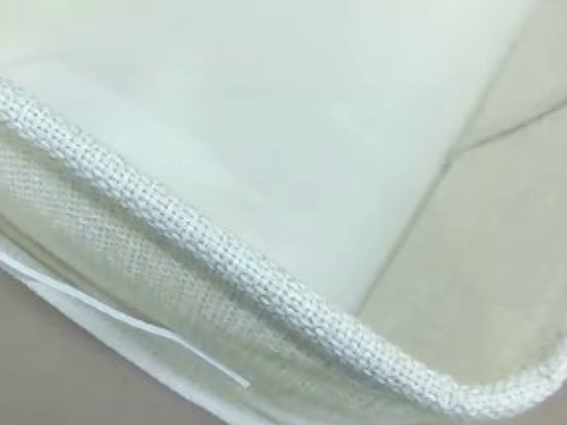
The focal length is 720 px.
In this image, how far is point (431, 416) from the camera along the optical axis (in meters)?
0.125

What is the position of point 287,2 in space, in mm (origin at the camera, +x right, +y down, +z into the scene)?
(4, -92, 307)

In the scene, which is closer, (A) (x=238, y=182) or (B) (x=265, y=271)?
(B) (x=265, y=271)

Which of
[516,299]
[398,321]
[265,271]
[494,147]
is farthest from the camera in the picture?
[494,147]

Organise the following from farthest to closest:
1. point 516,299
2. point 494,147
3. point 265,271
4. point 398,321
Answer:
1. point 494,147
2. point 398,321
3. point 516,299
4. point 265,271

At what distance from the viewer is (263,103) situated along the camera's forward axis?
287 mm

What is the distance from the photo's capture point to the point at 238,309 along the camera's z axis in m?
0.130

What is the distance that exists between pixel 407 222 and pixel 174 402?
0.117 metres

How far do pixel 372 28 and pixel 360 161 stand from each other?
66mm

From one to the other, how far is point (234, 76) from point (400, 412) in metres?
0.184

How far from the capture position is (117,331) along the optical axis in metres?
0.226

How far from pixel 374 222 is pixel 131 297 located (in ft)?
0.455

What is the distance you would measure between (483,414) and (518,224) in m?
0.086

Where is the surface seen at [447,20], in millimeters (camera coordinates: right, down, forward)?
(79, -91, 329)

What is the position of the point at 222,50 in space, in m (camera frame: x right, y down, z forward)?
(-0.024, -0.067, 0.290)

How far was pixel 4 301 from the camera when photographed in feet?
0.780

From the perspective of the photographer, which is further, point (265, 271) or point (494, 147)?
point (494, 147)

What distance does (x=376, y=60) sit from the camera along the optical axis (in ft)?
1.016

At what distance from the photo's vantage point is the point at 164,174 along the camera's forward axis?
266 mm

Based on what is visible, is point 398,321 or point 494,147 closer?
point 398,321

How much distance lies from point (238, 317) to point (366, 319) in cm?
12.9

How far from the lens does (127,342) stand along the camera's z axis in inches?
9.08

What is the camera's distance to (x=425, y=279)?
23.1 cm
